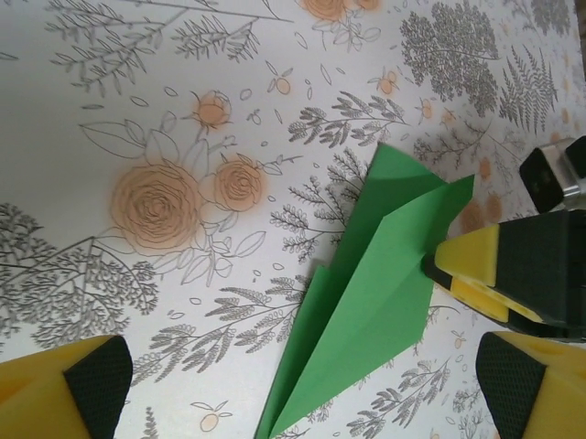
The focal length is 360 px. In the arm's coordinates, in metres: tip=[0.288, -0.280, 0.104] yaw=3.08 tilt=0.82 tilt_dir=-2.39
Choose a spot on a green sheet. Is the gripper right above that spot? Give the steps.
Green sheet: at (363, 313)
Where the gripper would land: (190, 311)
Offset right in the picture ≈ 0.094 m
Offset up in the picture ≈ -0.008 m
Picture right, in the arm's axes = (cos(yaw), sin(yaw)) = (cos(3.08), sin(3.08)) = (-0.998, 0.062)
Picture up, in the arm's axes = (-sin(yaw), cos(yaw)) = (-0.062, -0.998)
Move = offset right × picture right + offset up × picture up = 0.094 × (-0.998, 0.062) + (-0.008) × (-0.062, -0.998) = (-0.093, 0.014) m
Target = tip + move = (0.288, -0.280) + (-0.093, 0.014) = (0.195, -0.266) m
Distance to move = √((-0.093)² + 0.014²) = 0.094 m
Lined up (within 0.02 m)? 0.094 ≥ 0.02, so no
